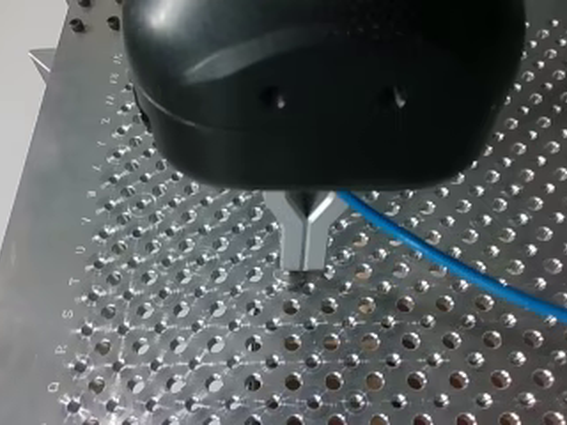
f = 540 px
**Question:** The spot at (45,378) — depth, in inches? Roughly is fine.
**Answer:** 11

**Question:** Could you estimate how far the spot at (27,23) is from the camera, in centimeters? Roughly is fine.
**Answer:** 49

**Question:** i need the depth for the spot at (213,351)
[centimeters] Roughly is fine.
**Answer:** 28

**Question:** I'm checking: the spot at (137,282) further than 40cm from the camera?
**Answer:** No.

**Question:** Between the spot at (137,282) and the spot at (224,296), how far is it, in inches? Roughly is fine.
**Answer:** 2

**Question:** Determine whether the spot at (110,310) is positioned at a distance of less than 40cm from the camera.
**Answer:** Yes.

